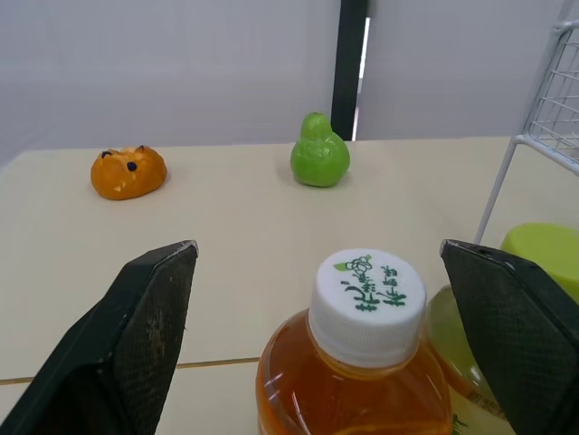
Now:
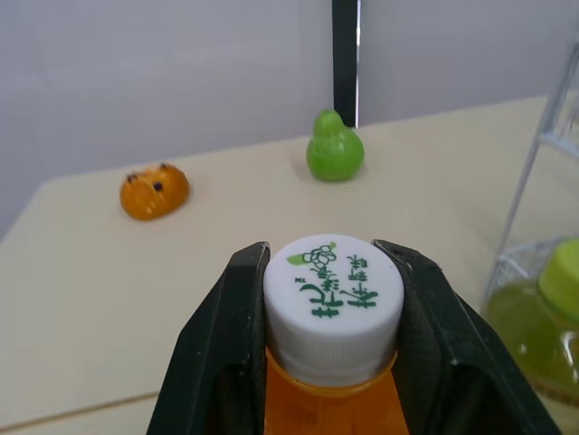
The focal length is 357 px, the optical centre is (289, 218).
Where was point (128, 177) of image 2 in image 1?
[103, 152]
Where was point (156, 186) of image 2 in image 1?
[130, 165]
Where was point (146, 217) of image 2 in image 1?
[114, 196]
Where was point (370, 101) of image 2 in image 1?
[369, 120]
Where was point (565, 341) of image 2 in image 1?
hidden
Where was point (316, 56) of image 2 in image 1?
[319, 67]
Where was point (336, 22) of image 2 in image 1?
[342, 35]
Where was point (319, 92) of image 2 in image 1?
[319, 104]
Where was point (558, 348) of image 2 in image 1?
hidden
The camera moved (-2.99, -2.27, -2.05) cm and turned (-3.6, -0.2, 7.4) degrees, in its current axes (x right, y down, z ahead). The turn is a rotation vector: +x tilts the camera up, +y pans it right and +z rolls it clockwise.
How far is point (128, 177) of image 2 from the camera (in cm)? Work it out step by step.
In image 1: (103, 152)
Lens distortion: small
With the camera's turn undone = (103, 152) rotated by (3.6, 0.2, -7.4) degrees = (94, 154)
Shift in x = 94 - 128 = -34 px
Pixels from centre = 94 - 289 = -195 px
Depth = (focal length * move right - pixels from centre * move ahead) / shift = (357 * (-2.99) - (-195) * (-2.05)) / (-34) = (-1067.43 - 399.75) / (-34) = -1467.18 / (-34) = 43.2 cm
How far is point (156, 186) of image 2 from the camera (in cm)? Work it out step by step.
In image 1: (130, 165)
Lens distortion: small
With the camera's turn undone = (130, 165) rotated by (3.6, 0.2, -7.4) degrees = (123, 163)
Shift in x = 123 - 156 = -33 px
Pixels from centre = 123 - 289 = -166 px
Depth = (focal length * move right - pixels from centre * move ahead) / shift = (357 * (-2.99) - (-166) * (-2.05)) / (-33) = (-1067.43 - 340.3) / (-33) = -1407.73 / (-33) = 42.7 cm
